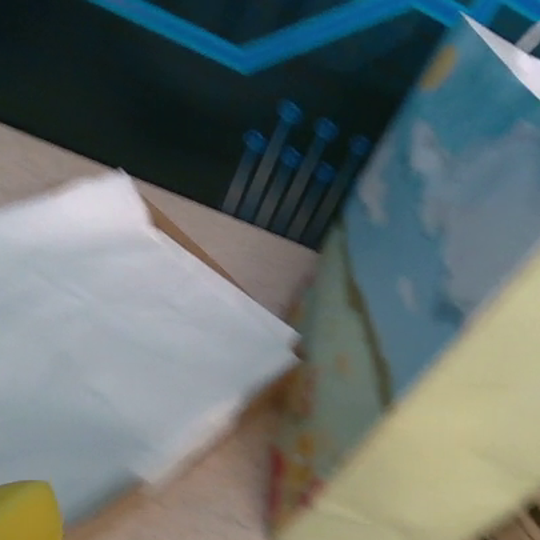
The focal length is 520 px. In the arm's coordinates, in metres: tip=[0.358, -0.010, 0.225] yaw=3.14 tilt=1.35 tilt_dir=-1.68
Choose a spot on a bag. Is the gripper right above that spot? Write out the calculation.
Bag: pixel (507, 346)
Spot straight below the gripper: below the image
Offset right in the image ≈ 0.092 m
Offset up in the image ≈ 0.100 m
Image right, in the arm's axes = (cos(yaw), sin(yaw)) = (cos(3.14), sin(3.14)) = (-1.000, 0.002)
Image up, in the arm's axes = (-sin(yaw), cos(yaw)) = (-0.002, -1.000)
Move = offset right * image right + offset up * image up = 0.092 * (-1.000, 0.002) + 0.100 * (-0.002, -1.000) = (-0.092, -0.100) m
Target = tip + move = (0.358, -0.010) + (-0.092, -0.100) = (0.266, -0.110) m
Length of the move = sqrt((-0.092)^2 + (-0.100)^2) = 0.136 m
Lined up (within 0.02 m)? 0.136 >= 0.02, so no
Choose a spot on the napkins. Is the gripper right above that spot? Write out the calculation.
Napkins: pixel (54, 346)
Spot straight below the gripper: below the image
Offset right in the image ≈ -0.084 m
Offset up in the image ≈ 0.163 m
Image right, in the arm's axes = (cos(yaw), sin(yaw)) = (cos(3.14), sin(3.14)) = (-1.000, 0.002)
Image up, in the arm's axes = (-sin(yaw), cos(yaw)) = (-0.002, -1.000)
Move = offset right * image right + offset up * image up = -0.084 * (-1.000, 0.002) + 0.163 * (-0.002, -1.000) = (0.084, -0.163) m
Target = tip + move = (0.358, -0.010) + (0.084, -0.163) = (0.442, -0.173) m
Length of the move = sqrt(0.084^2 + (-0.163)^2) = 0.183 m
Lined up (within 0.02 m)? 0.183 >= 0.02, so no
